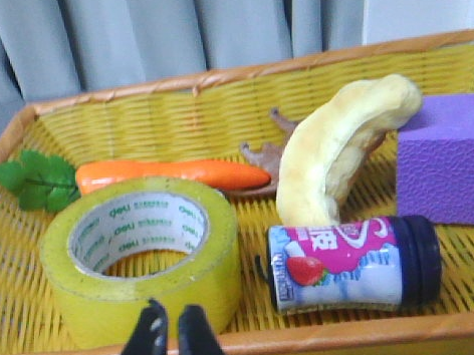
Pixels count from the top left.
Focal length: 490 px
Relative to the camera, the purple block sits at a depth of 11 inches.
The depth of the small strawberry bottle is 9 inches.
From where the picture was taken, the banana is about 12 inches away.
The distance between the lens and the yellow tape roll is 13 inches.
